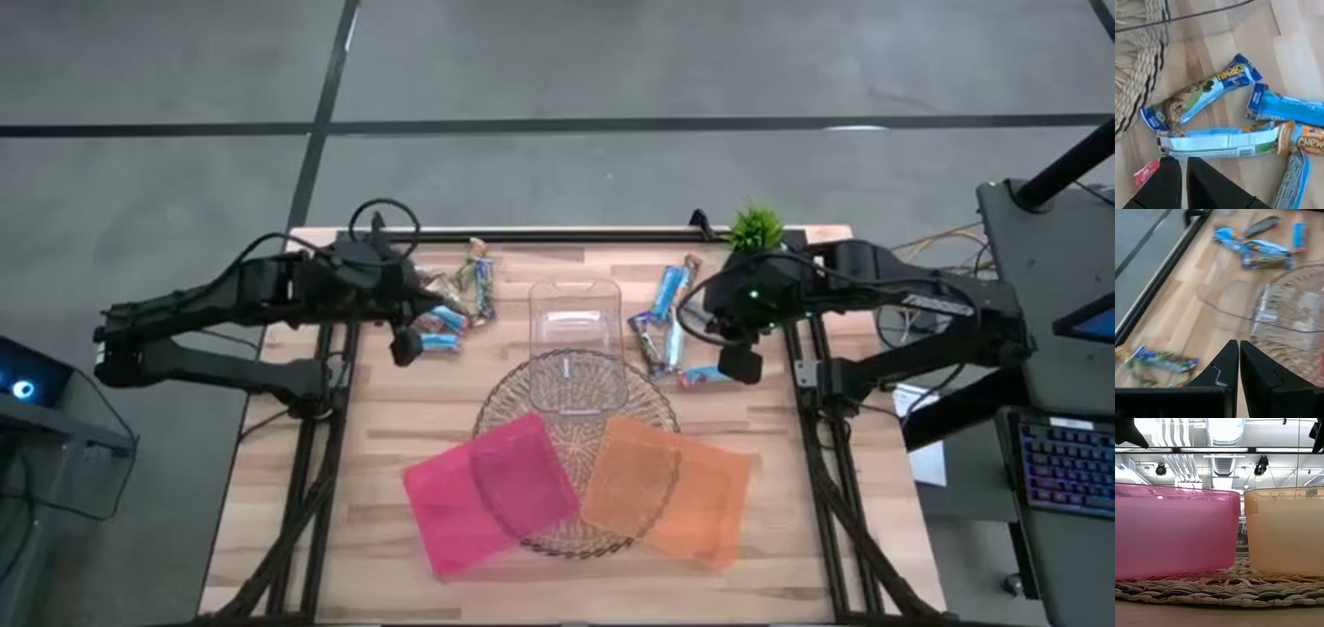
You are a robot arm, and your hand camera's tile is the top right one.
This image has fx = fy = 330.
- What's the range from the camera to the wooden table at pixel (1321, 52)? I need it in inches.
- about 16.1 in
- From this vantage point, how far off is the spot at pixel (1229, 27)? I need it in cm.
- about 38.6 cm
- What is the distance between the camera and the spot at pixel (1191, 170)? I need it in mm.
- about 95 mm
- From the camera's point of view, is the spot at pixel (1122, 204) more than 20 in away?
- no
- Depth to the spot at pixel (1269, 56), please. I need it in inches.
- about 15.4 in
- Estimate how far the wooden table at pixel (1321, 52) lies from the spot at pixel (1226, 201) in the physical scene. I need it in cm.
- about 36.3 cm
